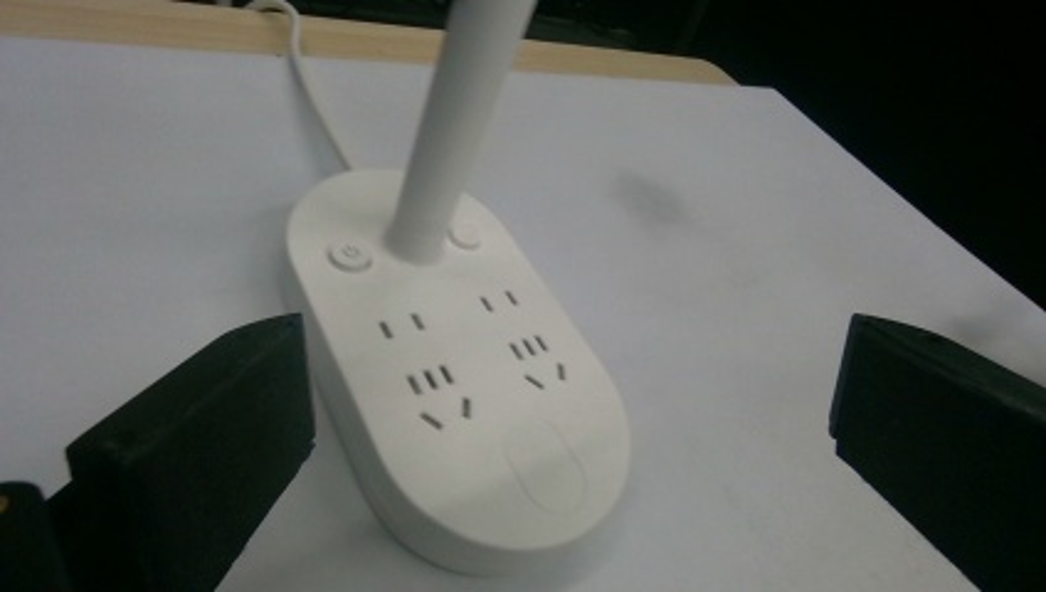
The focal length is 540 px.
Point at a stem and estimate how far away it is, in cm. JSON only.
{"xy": [450, 136], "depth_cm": 17.5}
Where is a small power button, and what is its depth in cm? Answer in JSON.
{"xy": [349, 257], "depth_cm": 20.3}
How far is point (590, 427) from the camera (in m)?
0.20
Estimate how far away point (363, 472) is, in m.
0.17
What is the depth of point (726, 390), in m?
0.28
